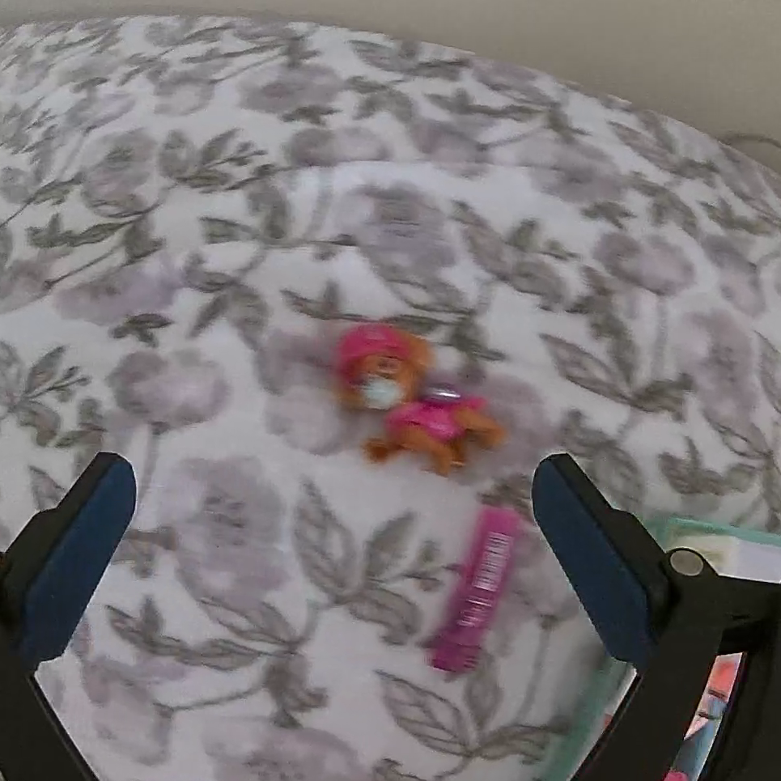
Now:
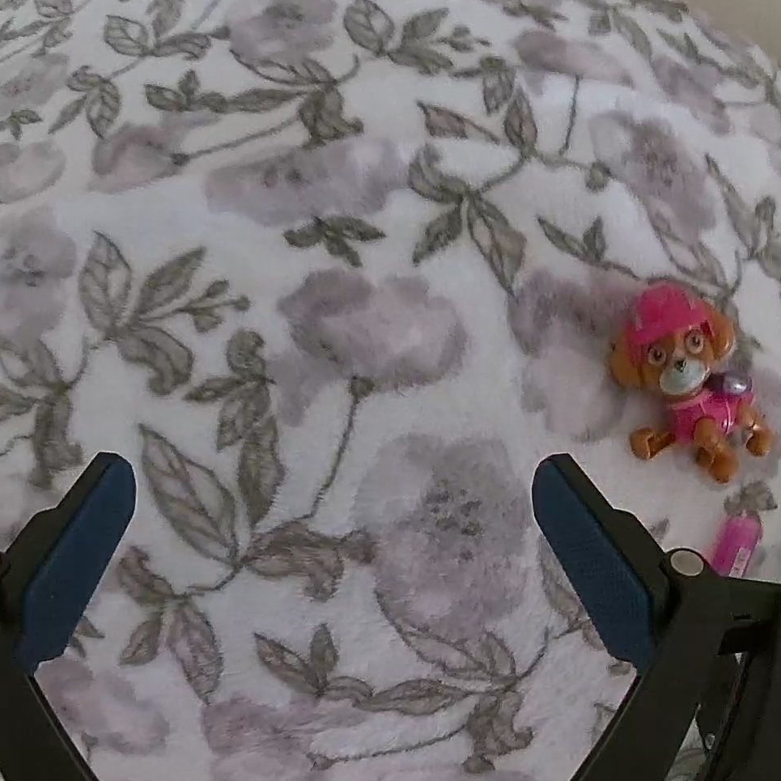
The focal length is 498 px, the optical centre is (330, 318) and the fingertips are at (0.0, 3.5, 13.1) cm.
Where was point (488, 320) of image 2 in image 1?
[241, 372]
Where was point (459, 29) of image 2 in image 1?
[243, 145]
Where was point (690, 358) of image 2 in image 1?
[381, 379]
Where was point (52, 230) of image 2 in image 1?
out of view
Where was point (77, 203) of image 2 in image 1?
out of view
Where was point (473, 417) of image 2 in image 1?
[233, 441]
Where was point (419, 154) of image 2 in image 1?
[189, 260]
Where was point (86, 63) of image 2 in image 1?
out of view
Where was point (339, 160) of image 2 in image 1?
[138, 275]
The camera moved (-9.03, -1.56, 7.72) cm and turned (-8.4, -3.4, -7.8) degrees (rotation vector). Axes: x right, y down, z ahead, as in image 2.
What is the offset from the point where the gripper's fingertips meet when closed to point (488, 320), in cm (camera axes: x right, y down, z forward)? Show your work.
In image 1: (241, 372)
Lens distortion: small
With the camera's turn undone = (241, 372) rotated by (8.4, 3.4, 7.8) degrees = (270, 288)
Disparity in x = 270 - 488 = -218 px
Pixels from centre = 270 - 330 = -60 px
Depth = (focal length × move right - pixels from centre × move ahead) / disparity = (498 × (-9.03) - (-60) × 7.72) / (-218) = (-4496.94 - (-463.2)) / (-218) = -4033.74 / (-218) = 18.5 cm
Right of the camera ≈ 6.1 cm
Down from the camera ≈ 0.1 cm
From the fingertips = (right, down, depth) - fingertips = (6.1, 0.1, 18.5) - (0.0, 3.5, 13.1) = (6.1, -3.4, 5.4) cm
Between the fingers? no
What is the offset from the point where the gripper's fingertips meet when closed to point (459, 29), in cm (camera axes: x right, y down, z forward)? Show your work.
In image 1: (243, 145)
Lens distortion: too large to triangulate
Estimated depth ≈ 22.6 cm
Right of the camera ≈ 6.9 cm
Down from the camera ≈ -15.4 cm
From the fingertips = (right, down, depth) - fingertips = (6.9, -15.4, 22.6) - (0.0, 3.5, 13.1) = (6.9, -18.9, 9.5) cm
Between the fingers? no
